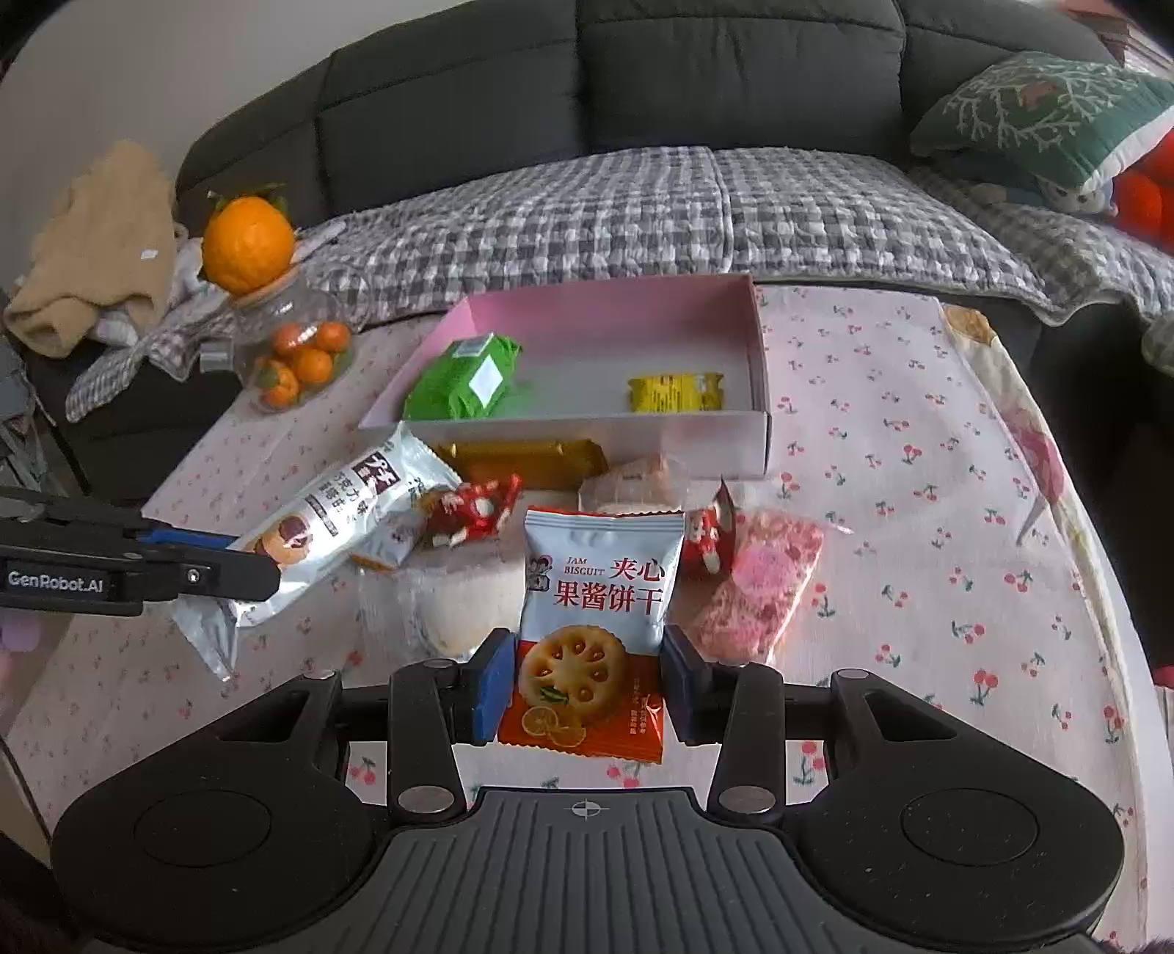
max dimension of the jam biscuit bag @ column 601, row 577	6.4 centimetres.
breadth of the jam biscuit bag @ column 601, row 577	3.8 centimetres.
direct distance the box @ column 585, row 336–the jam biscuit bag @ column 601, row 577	34.5 centimetres.
